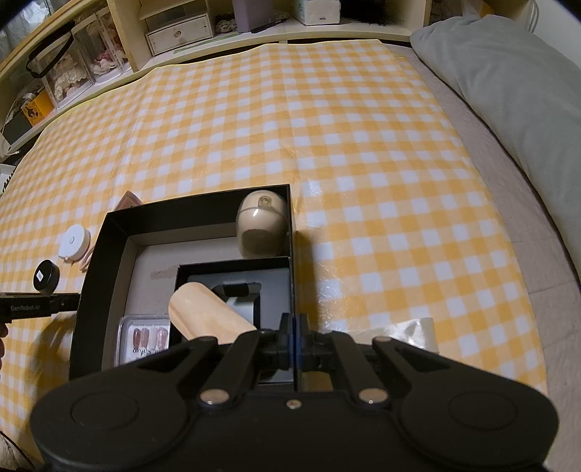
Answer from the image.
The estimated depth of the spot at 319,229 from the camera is 31.3 cm.
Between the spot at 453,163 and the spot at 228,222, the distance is 33.4 cm.
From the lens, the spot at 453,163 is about 35.1 cm away.
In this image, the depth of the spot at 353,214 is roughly 31.9 cm.
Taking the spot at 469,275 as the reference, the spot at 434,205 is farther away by 4.2 cm.
